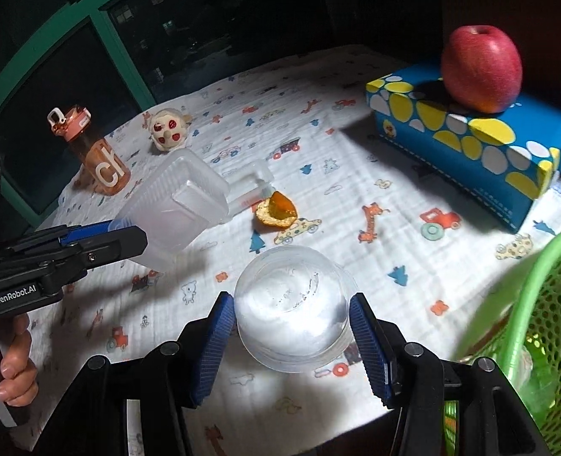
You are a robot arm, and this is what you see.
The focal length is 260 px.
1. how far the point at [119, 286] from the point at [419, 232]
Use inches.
About 14.4 inches.
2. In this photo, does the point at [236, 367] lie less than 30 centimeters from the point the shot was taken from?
yes
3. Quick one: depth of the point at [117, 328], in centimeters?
Estimated at 25.9 centimeters.
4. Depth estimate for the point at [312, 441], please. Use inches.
Somewhere near 5.3 inches.
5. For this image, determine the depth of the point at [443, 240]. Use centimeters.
19.9 centimeters.
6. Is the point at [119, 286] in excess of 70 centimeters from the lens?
no
